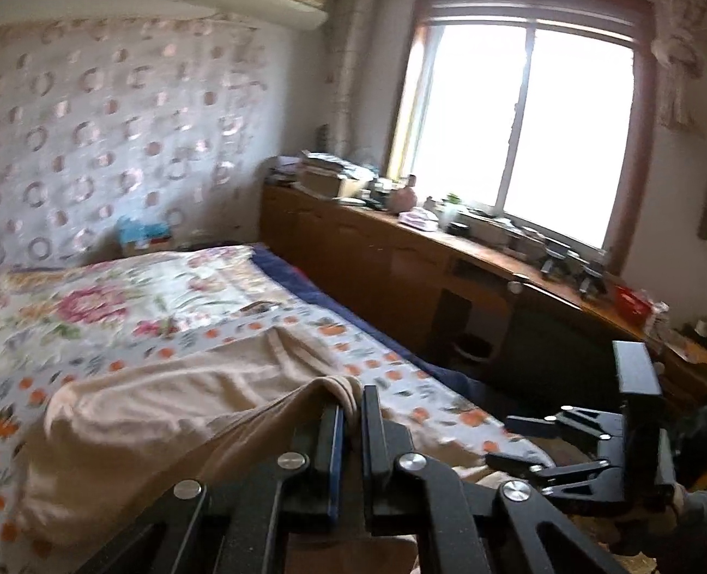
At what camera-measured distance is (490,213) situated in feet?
5.420

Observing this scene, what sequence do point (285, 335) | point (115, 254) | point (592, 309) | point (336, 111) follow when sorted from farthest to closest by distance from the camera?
point (336, 111)
point (115, 254)
point (592, 309)
point (285, 335)

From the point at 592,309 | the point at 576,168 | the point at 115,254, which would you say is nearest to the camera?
the point at 592,309

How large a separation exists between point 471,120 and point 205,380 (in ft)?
6.012

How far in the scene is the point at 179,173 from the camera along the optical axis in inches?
68.30

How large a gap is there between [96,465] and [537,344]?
0.885 metres

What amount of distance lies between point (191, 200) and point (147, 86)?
2.568 ft

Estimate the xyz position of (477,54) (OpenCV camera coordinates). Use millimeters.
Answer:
(693, -1339, 1483)

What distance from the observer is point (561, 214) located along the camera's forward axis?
1.408 m

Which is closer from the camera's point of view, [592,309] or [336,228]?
[592,309]

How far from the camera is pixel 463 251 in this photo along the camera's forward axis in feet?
4.315

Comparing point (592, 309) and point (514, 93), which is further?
point (514, 93)

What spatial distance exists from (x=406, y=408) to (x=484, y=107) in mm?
1753

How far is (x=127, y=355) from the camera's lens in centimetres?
33.6

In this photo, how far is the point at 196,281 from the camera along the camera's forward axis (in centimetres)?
112.8

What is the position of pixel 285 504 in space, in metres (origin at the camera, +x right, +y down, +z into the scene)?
(-0.016, 0.049, 0.063)

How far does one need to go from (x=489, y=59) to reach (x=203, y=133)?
1692 mm

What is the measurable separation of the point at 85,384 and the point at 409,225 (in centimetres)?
145.4

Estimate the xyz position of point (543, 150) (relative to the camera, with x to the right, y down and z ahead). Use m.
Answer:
(0.937, -0.702, 1.386)

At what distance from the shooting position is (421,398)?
38.5cm

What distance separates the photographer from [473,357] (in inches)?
55.50

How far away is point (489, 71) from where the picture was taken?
1.462m

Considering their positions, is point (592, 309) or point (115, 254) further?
point (115, 254)
